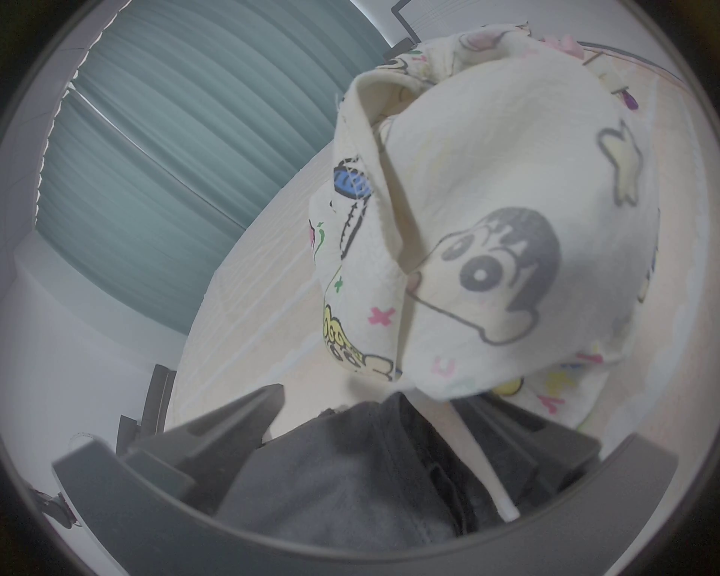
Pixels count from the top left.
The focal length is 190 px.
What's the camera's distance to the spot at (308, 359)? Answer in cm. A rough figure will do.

The spot at (308, 359) sits about 16 centimeters away.

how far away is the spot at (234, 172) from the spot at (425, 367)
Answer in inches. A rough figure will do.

I get 63 inches.

